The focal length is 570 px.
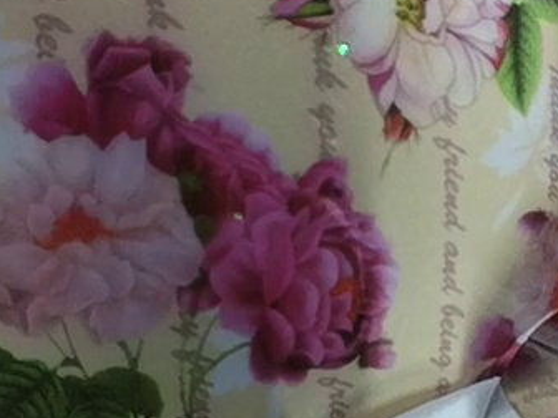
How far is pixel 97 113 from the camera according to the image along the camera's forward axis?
0.071 meters

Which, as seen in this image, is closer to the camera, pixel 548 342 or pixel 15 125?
pixel 15 125

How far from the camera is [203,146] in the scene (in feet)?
0.250

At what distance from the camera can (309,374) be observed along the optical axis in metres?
0.089

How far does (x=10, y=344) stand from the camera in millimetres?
75

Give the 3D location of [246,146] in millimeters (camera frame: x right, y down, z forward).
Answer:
(-4, -9, 78)

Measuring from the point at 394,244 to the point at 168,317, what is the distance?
36mm

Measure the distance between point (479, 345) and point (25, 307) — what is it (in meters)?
0.077

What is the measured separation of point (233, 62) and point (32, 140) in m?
0.029

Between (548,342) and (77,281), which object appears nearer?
(77,281)

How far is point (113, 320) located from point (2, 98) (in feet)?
0.114

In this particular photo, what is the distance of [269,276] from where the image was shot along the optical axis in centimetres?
8.3

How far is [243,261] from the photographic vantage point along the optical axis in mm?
81

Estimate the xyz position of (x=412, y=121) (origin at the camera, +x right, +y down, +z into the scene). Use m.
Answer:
(0.020, -0.013, 0.084)

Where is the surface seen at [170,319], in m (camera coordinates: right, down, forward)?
(-0.016, 0.016, 0.080)

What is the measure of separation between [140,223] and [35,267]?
0.016 meters

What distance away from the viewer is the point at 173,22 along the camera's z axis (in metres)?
0.071

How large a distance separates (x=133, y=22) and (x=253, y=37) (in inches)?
0.64

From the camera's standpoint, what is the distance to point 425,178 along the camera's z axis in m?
0.087

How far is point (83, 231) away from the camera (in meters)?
0.074
